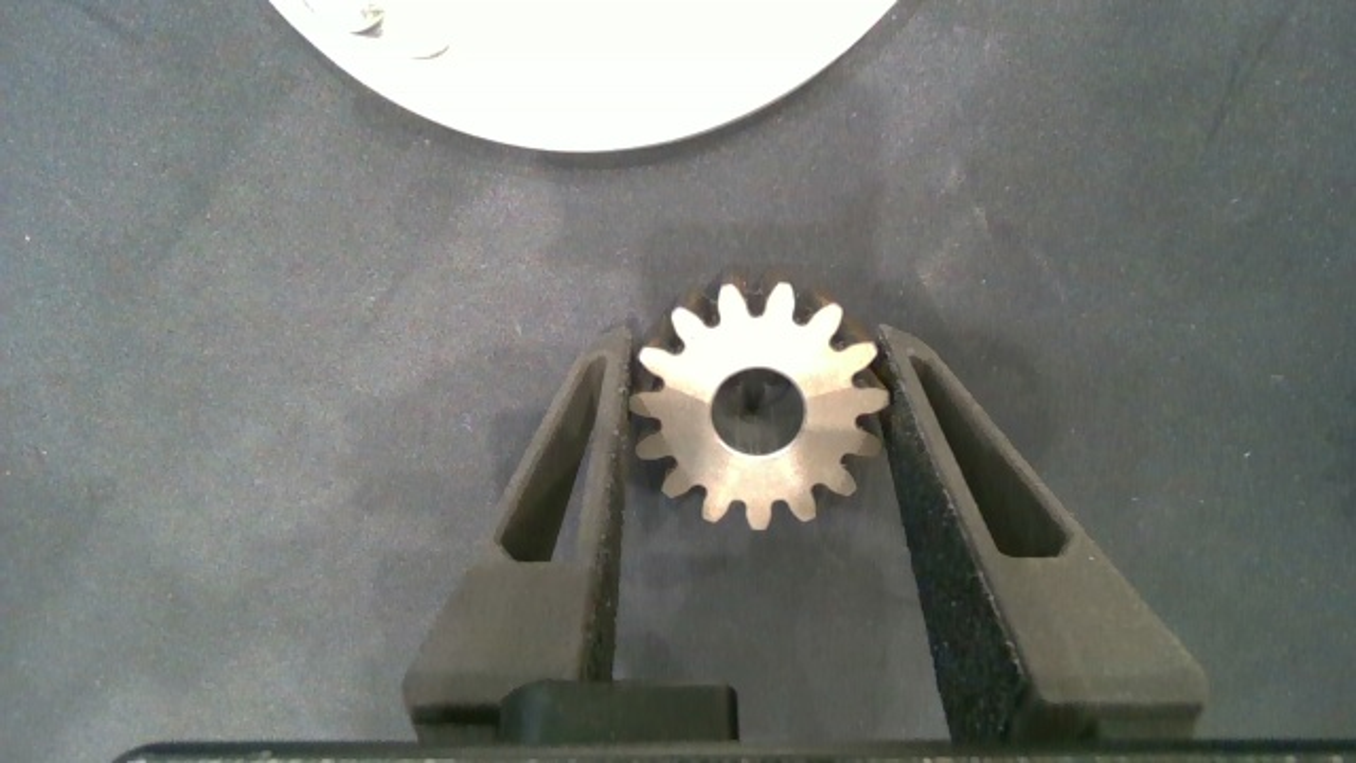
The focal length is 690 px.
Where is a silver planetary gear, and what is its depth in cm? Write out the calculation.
Location: (778, 348)
Edge pixels: (741, 500), (779, 285)
Apparent size = √((779 - 741)² + (500 - 285)²) = 218 px
Physical size ≈ 3.8 cm
Depth = focal length × physical size / apparent size = 690 × 3.8 / 218 = 12.0 cm
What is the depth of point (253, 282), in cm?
13.6
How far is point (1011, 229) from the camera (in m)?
0.122
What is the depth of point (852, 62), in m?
0.116
